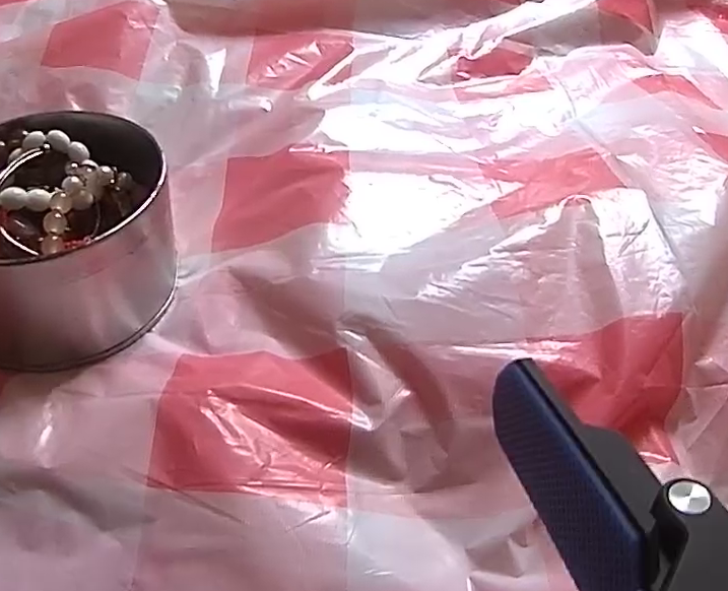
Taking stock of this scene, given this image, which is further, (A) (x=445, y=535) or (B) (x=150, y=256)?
(B) (x=150, y=256)

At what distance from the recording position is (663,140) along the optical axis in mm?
264

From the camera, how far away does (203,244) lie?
0.787ft

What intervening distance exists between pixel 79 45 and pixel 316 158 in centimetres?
15.1

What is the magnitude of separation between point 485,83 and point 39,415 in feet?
0.890

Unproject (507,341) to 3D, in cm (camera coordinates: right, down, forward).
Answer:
(4.6, 1.5, 19.5)

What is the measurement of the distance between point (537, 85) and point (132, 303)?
0.799 ft

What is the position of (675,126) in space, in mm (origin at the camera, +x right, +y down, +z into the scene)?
(159, -76, 276)

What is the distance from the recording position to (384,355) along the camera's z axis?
7.64 inches

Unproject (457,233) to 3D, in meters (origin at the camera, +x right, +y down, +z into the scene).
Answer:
(0.035, -0.022, 0.229)

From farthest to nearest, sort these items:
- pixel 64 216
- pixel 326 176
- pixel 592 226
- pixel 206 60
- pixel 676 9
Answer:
1. pixel 676 9
2. pixel 206 60
3. pixel 326 176
4. pixel 592 226
5. pixel 64 216

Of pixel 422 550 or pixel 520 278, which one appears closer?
pixel 422 550

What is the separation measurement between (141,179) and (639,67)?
308mm

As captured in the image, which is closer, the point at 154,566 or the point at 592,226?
the point at 154,566

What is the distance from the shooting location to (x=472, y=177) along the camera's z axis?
260mm

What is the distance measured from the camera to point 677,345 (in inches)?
7.54

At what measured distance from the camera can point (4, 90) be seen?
269 millimetres

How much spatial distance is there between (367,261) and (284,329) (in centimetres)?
3.8

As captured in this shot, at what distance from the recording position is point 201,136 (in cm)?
28.1

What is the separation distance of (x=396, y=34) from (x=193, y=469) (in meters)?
0.279

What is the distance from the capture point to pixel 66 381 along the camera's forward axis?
0.186 meters

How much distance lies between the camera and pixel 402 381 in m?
0.190

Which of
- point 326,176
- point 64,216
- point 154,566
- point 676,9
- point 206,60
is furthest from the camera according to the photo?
point 676,9
